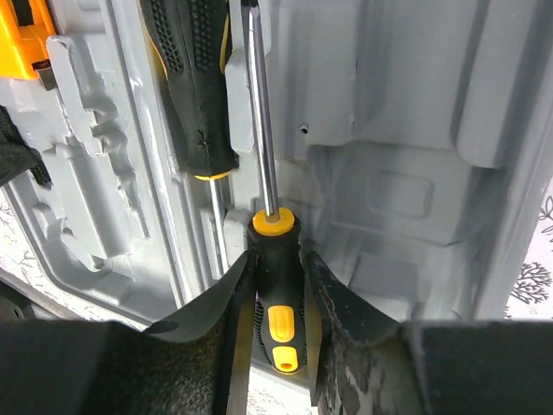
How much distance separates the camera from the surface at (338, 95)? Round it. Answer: Roughly 10 cm.
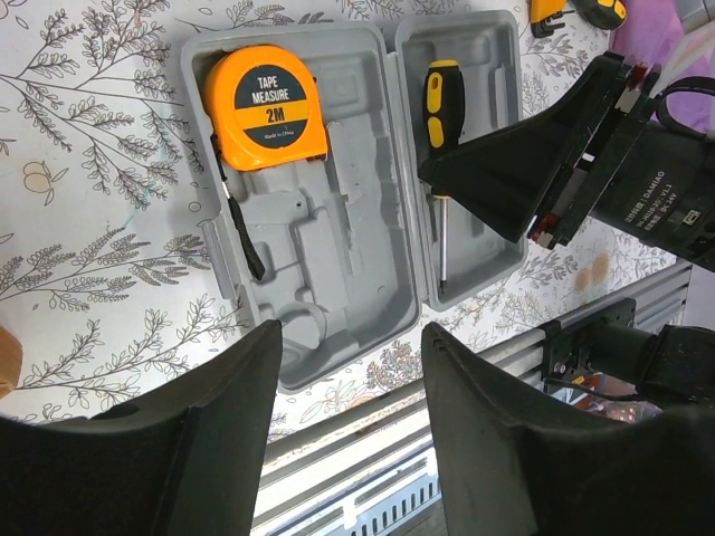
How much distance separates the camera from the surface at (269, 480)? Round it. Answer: Roughly 30 cm.
